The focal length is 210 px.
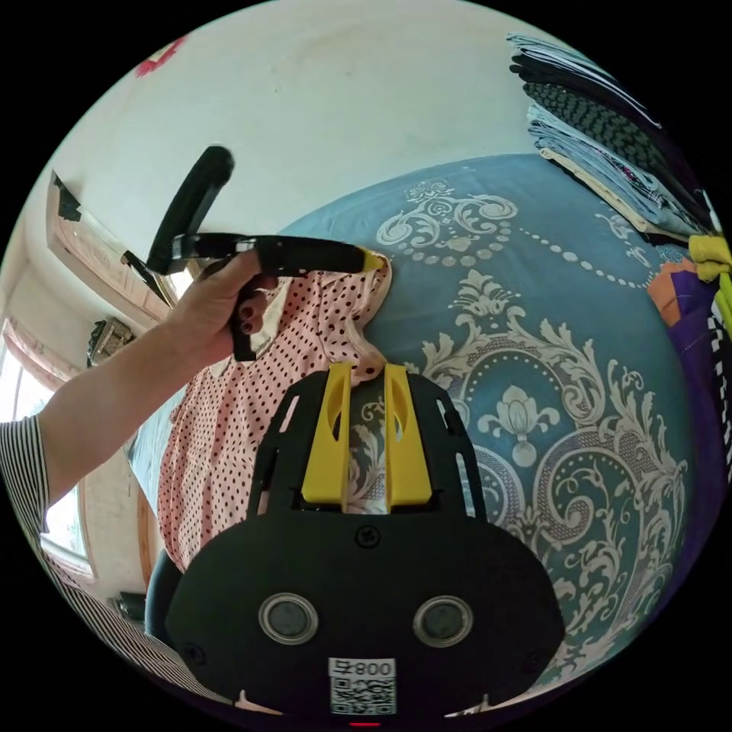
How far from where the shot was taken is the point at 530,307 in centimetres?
15.4

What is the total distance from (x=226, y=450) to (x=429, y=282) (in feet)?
1.116

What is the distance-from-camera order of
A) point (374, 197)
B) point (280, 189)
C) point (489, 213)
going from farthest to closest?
1. point (280, 189)
2. point (374, 197)
3. point (489, 213)

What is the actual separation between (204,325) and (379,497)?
0.198m

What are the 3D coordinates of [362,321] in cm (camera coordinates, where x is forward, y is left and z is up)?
(22.5, 0.7, 5.4)

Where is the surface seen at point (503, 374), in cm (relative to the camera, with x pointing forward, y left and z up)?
(14.6, -10.4, -0.2)

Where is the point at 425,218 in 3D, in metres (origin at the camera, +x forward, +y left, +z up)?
(0.279, -0.088, 0.242)

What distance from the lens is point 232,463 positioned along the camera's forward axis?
0.231 metres

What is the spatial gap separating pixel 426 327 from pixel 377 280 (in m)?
0.094

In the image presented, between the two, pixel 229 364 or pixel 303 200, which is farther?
pixel 303 200

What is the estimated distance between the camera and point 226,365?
34.1cm

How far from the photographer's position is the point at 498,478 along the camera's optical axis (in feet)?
0.394

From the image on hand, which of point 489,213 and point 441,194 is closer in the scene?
point 489,213

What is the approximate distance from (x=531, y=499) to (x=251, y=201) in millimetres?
882

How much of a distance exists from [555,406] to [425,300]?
15.6cm

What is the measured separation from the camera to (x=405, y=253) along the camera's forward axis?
0.259 meters

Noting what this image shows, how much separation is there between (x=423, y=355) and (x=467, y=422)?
0.070 metres

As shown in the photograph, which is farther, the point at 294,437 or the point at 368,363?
the point at 368,363

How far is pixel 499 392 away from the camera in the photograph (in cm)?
14.2

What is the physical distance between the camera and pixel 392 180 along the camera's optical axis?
40.7cm

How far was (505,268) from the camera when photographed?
0.595 feet

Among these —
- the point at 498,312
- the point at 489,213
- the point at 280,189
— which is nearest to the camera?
the point at 498,312

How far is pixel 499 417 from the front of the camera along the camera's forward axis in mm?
136
